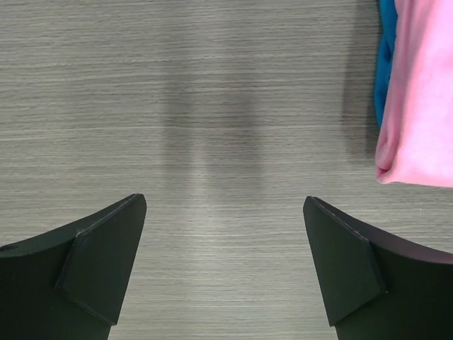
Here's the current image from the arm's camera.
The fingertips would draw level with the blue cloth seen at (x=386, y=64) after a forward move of 12cm.
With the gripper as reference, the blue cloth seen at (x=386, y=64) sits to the right.
